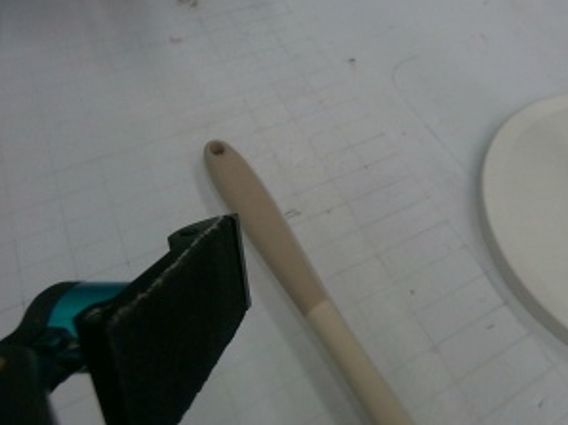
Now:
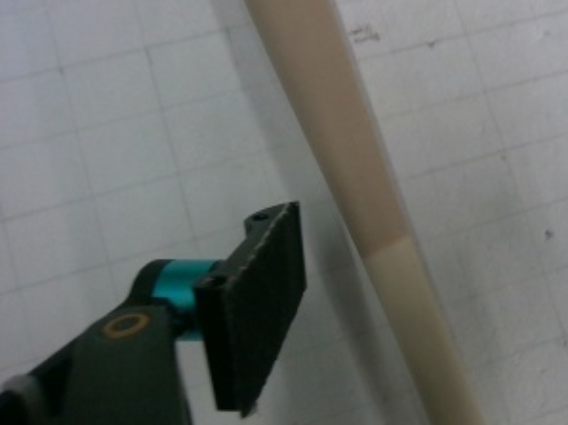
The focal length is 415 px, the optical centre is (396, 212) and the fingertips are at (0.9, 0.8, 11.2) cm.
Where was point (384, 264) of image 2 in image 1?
[318, 316]
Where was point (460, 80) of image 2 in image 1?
[347, 225]
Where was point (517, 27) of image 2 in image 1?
[372, 194]
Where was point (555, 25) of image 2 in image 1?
[392, 189]
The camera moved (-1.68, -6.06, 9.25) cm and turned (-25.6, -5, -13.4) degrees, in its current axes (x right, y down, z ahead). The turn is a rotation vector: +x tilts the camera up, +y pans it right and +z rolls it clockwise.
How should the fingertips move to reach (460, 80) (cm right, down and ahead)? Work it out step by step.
Match in image 1: (347, 225)
Lens distortion: small
With the camera's turn undone = (347, 225) rotated by (25.6, 5, 13.4) degrees = (402, 22)
Shift in x = 402 - 460 = -58 px
Pixels from centre = 402 - 396 = 6 px
Depth = (focal length × move right - pixels from centre × move ahead) / shift = (415 × (-1.68) - 6 × 9.25) / (-58) = (-697.2 - 55.5) / (-58) = -752.7 / (-58) = 13.0 cm
Right of the camera = (x - centre x) × depth / focal length = (460 - 396) × 13.0 / 415 = 2.0 cm
Down from the camera = (y - centre y) × depth / focal length = (80 - 212) × 13.0 / 415 = -4.1 cm
Offset = (right, down, depth) - fingertips = (2.0, -4.1, 13.0) - (0.9, 0.8, 11.2) = (1.1, -4.9, 1.8) cm
Between the fingers? no
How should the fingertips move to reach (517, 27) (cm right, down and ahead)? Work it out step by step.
Match in image 1: (372, 194)
Lens distortion: small
With the camera's turn undone = (372, 194) rotated by (25.6, 5, 13.4) degrees = (437, -9)
Shift in x = 437 - 517 = -80 px
Pixels from centre = 437 - 396 = 41 px
Depth = (focal length × move right - pixels from centre × move ahead) / shift = (415 × (-1.68) - 41 × 9.25) / (-80) = (-697.2 - 379.25) / (-80) = -1076.45 / (-80) = 13.5 cm
Right of the camera = (x - centre x) × depth / focal length = (517 - 396) × 13.5 / 415 = 3.9 cm
Down from the camera = (y - centre y) × depth / focal length = (27 - 212) × 13.5 / 415 = -6.0 cm
Offset = (right, down, depth) - fingertips = (3.9, -6.0, 13.5) - (0.9, 0.8, 11.2) = (3.0, -6.8, 2.3) cm
Between the fingers? no
